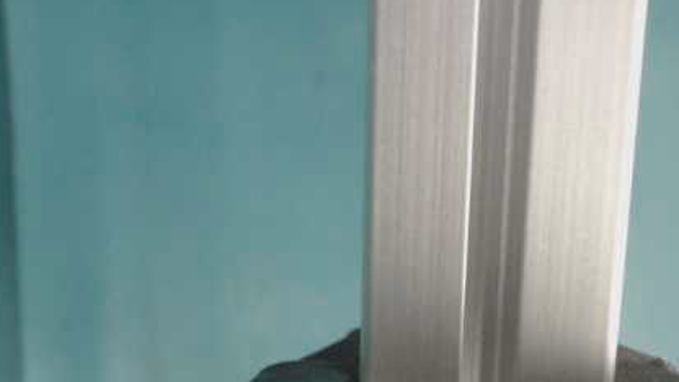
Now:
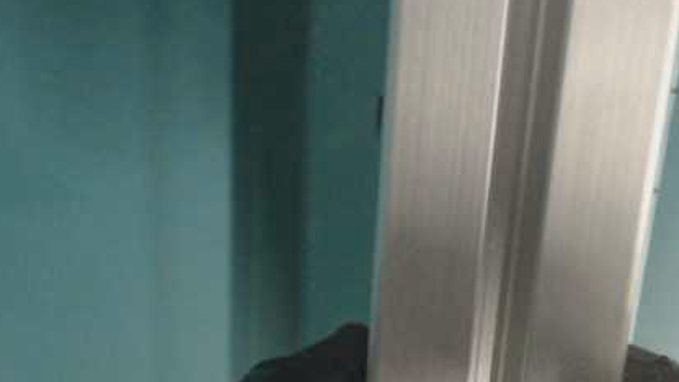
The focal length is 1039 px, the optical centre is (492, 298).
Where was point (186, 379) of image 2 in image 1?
[245, 229]
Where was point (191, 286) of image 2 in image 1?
[246, 185]
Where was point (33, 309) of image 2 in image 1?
[175, 200]
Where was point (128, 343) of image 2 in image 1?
[218, 214]
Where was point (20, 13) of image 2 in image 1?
[172, 70]
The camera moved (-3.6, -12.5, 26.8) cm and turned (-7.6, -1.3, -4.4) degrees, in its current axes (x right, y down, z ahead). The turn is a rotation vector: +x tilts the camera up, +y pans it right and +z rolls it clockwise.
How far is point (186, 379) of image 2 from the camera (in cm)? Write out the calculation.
In image 1: (245, 229)
Lens distortion: small
Corrected for the turn = (245, 229) rotated by (7.6, 1.3, 4.4) degrees = (277, 71)
Shift in y = 71 - 379 = -308 px
Pixels from centre = 71 - 298 = -227 px
Depth = (focal length × move down - pixels from centre × move ahead) / shift = (1039 × (-12.5) - (-227) × 26.8) / (-308) = (-12987.5 - (-6083.6)) / (-308) = -6903.9 / (-308) = 22.4 cm
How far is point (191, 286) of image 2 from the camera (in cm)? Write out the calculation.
In image 1: (246, 185)
Lens distortion: small
Corrected for the turn = (246, 185) rotated by (7.6, 1.3, 4.4) degrees = (280, 26)
Shift in y = 26 - 286 = -260 px
Pixels from centre = 26 - 298 = -272 px
Depth = (focal length × move down - pixels from centre × move ahead) / shift = (1039 × (-12.5) - (-272) × 26.8) / (-260) = (-12987.5 - (-7289.6)) / (-260) = -5697.9 / (-260) = 21.9 cm
